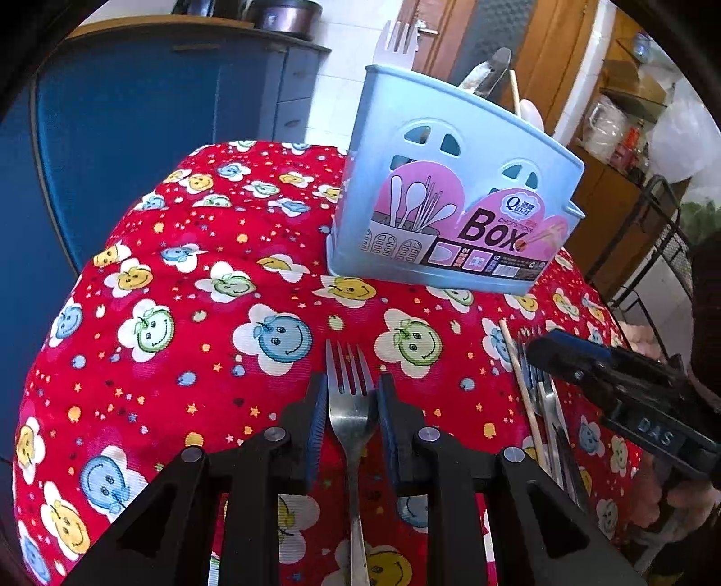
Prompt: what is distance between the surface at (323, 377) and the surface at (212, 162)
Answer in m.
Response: Straight line: 0.301 m.

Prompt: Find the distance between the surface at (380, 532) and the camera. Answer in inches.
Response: It's 3.5 in away.

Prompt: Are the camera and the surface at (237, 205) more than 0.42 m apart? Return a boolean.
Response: False

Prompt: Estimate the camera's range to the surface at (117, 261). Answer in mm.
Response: Roughly 148 mm.

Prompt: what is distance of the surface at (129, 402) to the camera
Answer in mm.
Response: I'd say 95 mm.

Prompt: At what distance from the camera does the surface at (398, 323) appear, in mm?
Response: The camera is 155 mm from the surface at (398, 323).

